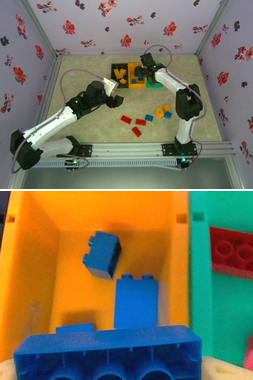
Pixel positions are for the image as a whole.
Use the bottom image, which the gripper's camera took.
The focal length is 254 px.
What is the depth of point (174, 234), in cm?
15.1
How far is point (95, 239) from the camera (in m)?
0.206
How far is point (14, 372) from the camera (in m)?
0.081
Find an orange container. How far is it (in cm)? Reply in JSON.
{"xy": [35, 266], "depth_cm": 19.5}
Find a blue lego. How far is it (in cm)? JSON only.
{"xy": [110, 364], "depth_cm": 8.1}
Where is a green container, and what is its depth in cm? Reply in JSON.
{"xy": [232, 318], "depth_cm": 20.5}
